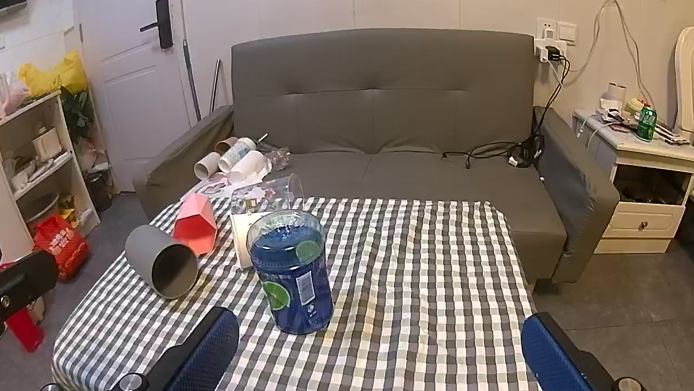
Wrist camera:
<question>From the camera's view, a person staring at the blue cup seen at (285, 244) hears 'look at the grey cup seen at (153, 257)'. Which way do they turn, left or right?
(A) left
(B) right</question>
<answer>(A)</answer>
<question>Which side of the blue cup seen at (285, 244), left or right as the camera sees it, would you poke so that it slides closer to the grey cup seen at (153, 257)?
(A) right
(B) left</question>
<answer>(A)</answer>
